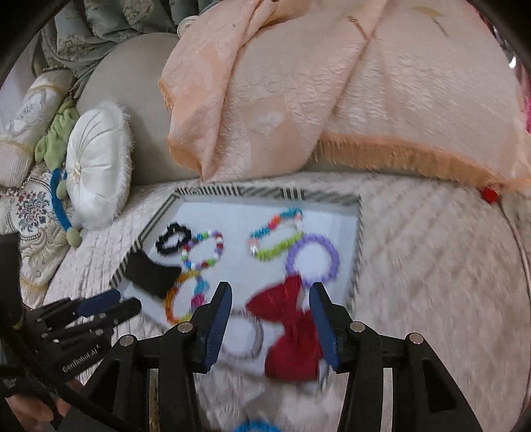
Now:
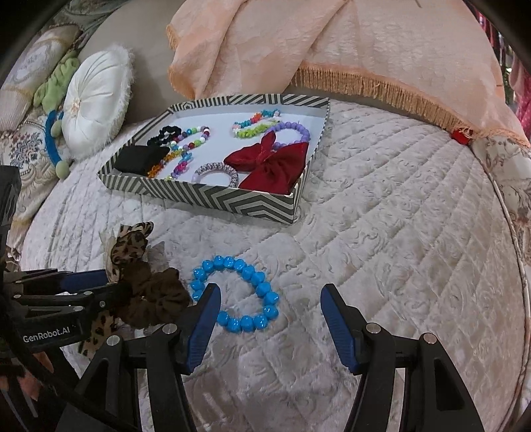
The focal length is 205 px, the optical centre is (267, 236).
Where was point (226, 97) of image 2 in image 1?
[237, 188]
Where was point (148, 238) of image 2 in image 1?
hidden
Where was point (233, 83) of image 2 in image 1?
[243, 157]
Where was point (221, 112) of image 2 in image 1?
[233, 203]
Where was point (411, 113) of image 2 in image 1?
[442, 178]
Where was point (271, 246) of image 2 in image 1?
[299, 411]
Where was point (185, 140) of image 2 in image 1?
[196, 249]
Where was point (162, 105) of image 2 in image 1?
[168, 172]
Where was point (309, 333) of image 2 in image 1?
out of view
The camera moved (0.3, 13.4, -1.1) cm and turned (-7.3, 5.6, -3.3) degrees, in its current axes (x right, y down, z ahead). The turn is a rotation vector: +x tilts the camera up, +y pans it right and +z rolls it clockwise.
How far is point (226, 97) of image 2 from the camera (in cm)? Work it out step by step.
Same point in image 1: (237, 188)
Lens distortion: too large to triangulate
Depth by eye ≈ 30.4 cm
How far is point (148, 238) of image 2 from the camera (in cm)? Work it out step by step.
Same point in image 1: hidden, so can't triangulate
Depth by eye ≈ 19.2 cm
